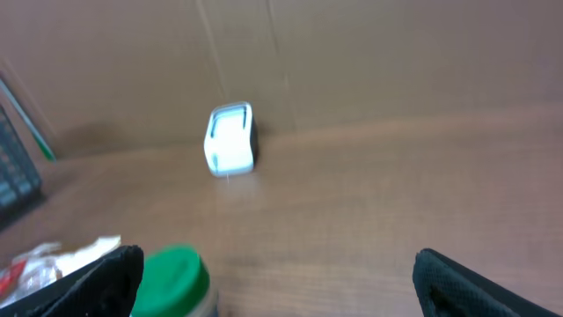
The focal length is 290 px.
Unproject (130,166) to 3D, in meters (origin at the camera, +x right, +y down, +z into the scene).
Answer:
(-0.356, 0.023, 0.683)

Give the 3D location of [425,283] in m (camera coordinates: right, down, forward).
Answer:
(0.045, 0.039, 0.088)

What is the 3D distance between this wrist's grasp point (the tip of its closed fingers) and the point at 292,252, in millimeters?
251

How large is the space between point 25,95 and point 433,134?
1054 mm

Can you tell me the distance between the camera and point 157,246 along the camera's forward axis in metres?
0.398

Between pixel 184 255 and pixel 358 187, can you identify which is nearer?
pixel 184 255

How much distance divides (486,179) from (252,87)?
0.457 metres

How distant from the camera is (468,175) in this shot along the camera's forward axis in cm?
37.8

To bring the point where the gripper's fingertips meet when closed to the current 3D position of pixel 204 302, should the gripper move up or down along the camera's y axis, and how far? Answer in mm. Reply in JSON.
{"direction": "down", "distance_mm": 84}

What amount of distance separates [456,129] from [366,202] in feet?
0.822

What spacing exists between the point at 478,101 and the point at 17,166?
2.988ft

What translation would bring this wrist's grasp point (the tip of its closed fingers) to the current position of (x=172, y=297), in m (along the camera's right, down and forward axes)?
(-0.079, 0.069, 0.117)

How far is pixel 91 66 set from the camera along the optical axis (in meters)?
0.707

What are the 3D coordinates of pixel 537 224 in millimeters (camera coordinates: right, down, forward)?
(265, 68, 290)

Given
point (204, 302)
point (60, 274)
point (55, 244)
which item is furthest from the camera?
point (55, 244)

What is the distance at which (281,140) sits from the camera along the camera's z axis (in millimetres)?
618

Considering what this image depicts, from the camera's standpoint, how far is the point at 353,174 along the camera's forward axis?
17.47 inches

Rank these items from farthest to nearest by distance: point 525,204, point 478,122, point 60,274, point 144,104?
point 144,104 → point 478,122 → point 60,274 → point 525,204

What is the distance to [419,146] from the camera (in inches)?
18.49

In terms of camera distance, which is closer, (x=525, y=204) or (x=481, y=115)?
(x=525, y=204)

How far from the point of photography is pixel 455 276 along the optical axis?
0.239 feet

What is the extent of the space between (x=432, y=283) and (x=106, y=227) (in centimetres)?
51.6

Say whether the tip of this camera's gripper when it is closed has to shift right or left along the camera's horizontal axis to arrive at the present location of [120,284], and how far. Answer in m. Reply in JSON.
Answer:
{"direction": "left", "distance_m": 0.046}

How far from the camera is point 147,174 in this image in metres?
0.619

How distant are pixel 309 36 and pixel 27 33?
0.706 m

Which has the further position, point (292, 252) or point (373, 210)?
point (373, 210)

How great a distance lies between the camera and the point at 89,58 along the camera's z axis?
0.697m
